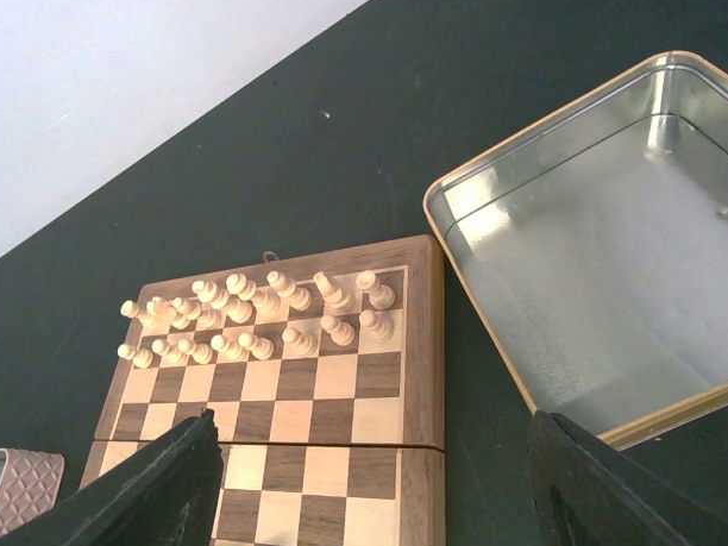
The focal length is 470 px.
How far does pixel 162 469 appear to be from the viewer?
0.070 metres

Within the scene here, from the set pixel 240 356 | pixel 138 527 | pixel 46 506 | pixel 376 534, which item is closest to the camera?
pixel 138 527

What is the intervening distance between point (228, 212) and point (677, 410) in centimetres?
40.8

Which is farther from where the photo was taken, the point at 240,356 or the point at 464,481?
the point at 240,356

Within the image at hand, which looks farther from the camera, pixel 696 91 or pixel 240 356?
pixel 240 356

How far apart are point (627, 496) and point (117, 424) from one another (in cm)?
40.4

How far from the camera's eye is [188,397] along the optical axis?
0.354m

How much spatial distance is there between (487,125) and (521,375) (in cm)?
21.1

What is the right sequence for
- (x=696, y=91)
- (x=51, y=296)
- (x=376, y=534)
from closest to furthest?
(x=376, y=534), (x=696, y=91), (x=51, y=296)

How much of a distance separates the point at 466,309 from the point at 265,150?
296mm

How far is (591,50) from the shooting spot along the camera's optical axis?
1.238 ft

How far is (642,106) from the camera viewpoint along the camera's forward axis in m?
0.309

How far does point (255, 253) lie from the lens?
0.432 metres

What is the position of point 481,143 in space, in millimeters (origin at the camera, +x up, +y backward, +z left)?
(105, -381, -95)

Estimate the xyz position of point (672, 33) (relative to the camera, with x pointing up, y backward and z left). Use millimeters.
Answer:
(181, -353, -234)

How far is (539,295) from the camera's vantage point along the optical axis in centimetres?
30.3

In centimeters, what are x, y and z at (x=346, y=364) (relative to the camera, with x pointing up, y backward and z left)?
(-6.1, -31.0, 1.2)

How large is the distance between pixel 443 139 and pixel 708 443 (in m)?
0.281

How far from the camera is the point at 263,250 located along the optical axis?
43.0cm

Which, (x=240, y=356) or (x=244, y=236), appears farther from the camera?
(x=244, y=236)

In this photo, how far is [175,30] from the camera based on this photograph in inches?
20.94

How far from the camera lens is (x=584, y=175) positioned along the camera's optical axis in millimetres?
327

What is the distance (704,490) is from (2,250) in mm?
854
